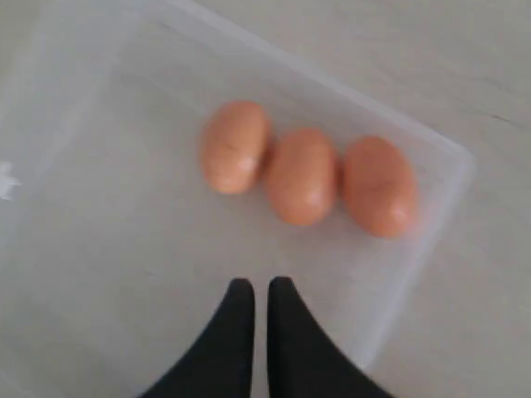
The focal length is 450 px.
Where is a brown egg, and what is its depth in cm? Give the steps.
Pixel: (381, 196)
Edges: (380, 138), (380, 236)
Size in the image = 236 - 138 = 98 px
Real size ~ 5.5 cm
Distance = focal length * real size / size in the image = 450 * 5.5 / 98 = 25.3 cm
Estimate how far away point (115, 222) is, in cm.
31.8
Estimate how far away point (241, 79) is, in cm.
32.2
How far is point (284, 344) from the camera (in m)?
0.085
